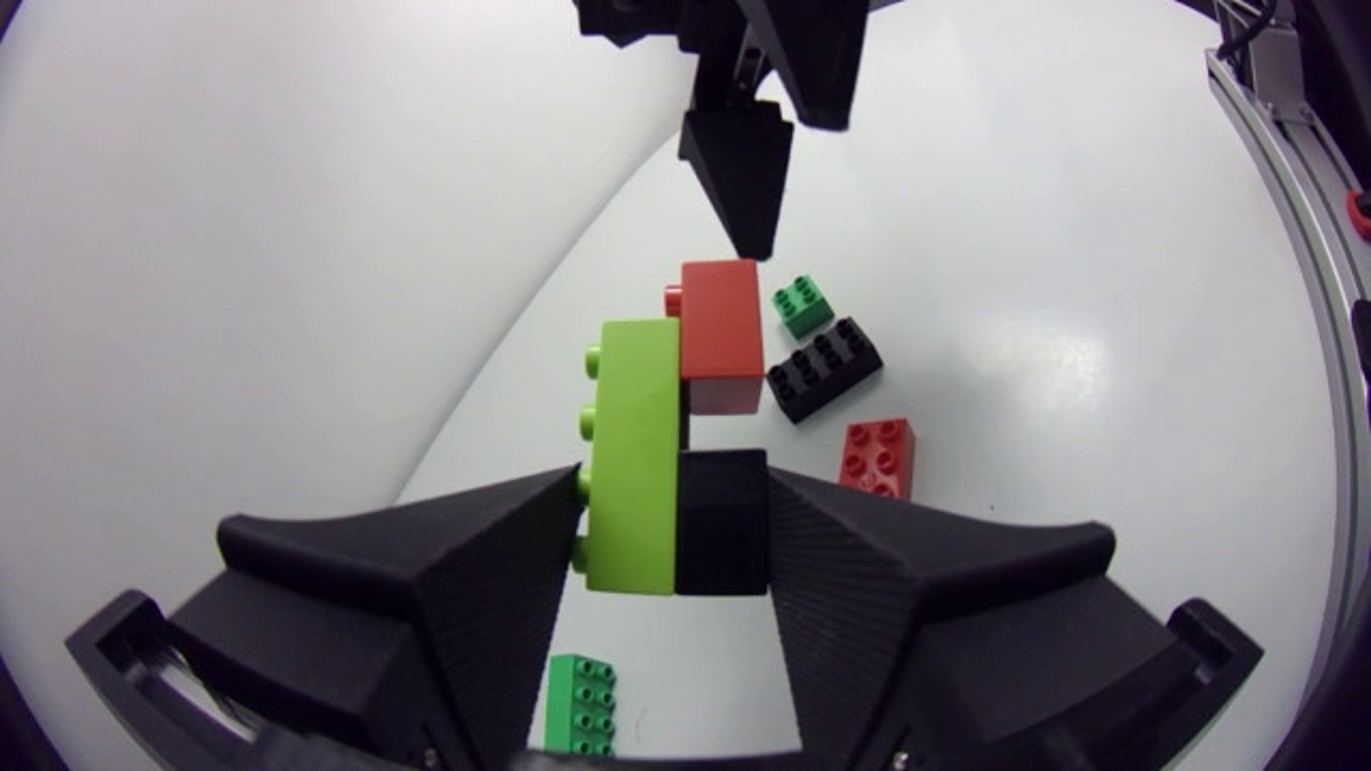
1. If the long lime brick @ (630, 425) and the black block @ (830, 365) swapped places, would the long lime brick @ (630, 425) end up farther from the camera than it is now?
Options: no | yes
yes
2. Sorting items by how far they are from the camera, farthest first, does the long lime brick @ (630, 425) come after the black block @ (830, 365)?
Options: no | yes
yes
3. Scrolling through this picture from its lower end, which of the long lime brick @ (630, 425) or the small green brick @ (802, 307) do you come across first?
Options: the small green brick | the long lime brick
the long lime brick
